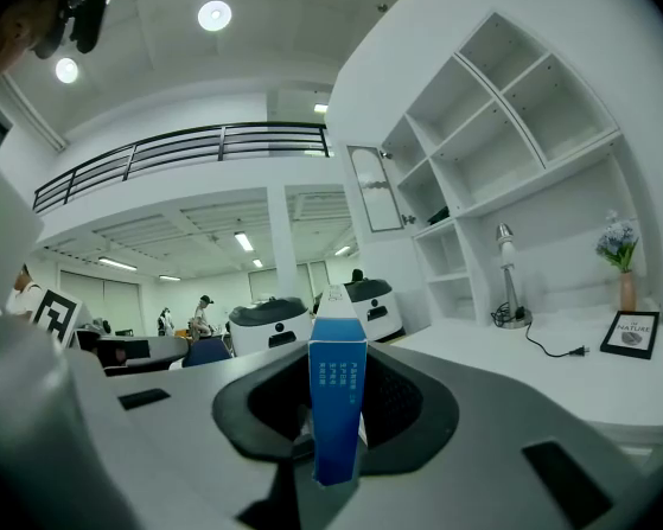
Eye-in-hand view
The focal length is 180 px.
Question: What is the depth value of the small blue box, in millimeters?
Answer: 76 mm

Question: Point (397, 313) is how far from the camera, in millimeters?
Answer: 1245 mm

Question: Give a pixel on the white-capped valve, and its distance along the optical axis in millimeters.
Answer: I can't tell, because I don't see any white-capped valve.

Question: Please report the distance between the lens and point (198, 219). (in millimeters)
Answer: 2580 mm

